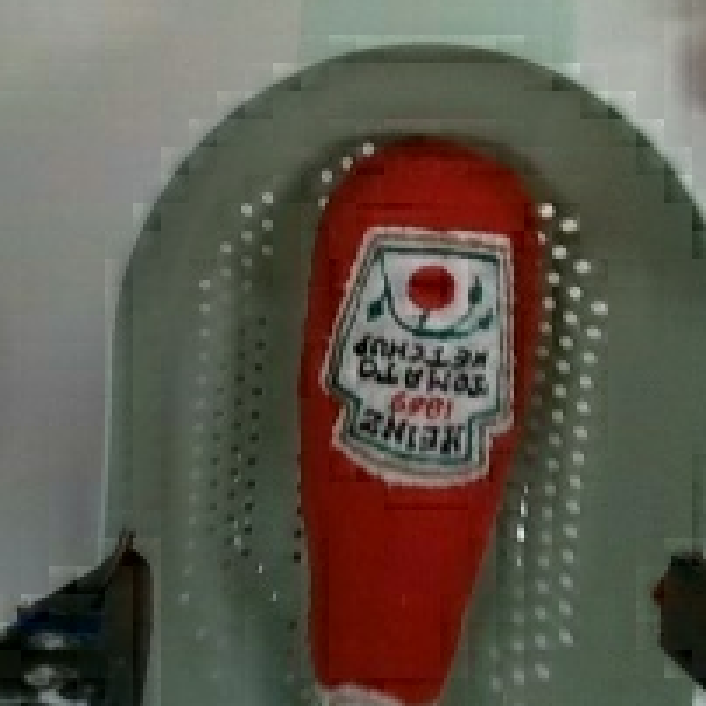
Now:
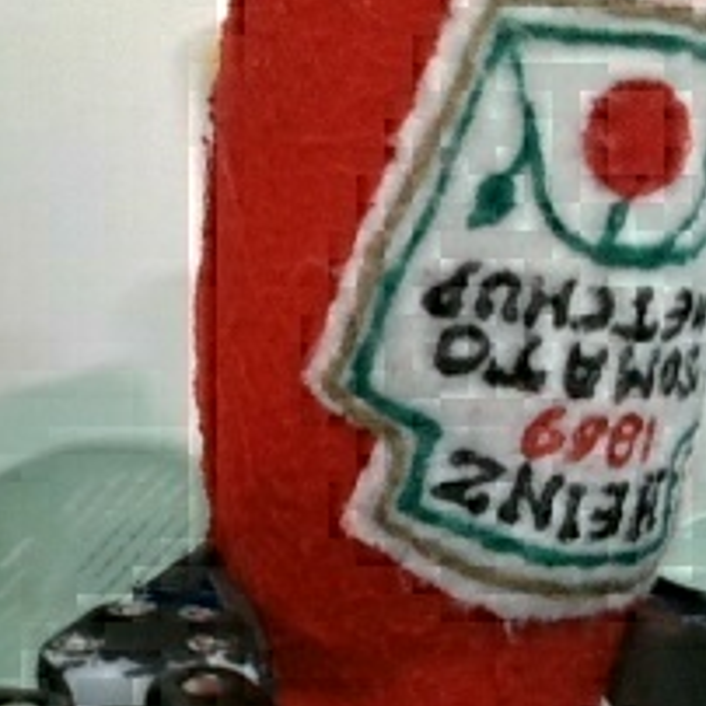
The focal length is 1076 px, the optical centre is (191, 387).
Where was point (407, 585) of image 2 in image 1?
moved
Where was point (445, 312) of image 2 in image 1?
moved
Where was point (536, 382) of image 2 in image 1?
moved
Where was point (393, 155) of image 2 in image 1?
moved
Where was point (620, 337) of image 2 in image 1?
moved
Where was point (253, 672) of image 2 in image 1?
on the gripper
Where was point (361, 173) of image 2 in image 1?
moved
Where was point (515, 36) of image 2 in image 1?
moved
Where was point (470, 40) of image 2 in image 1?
moved
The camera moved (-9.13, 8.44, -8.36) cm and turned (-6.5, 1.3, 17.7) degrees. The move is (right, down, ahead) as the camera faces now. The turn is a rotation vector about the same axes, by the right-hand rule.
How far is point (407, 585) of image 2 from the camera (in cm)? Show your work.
Same point in image 1: it moved, so can't triangulate
Depth by eye ~ 12.6 cm
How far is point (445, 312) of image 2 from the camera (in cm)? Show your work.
Same point in image 1: it moved, so can't triangulate
Depth by eye ~ 11.3 cm
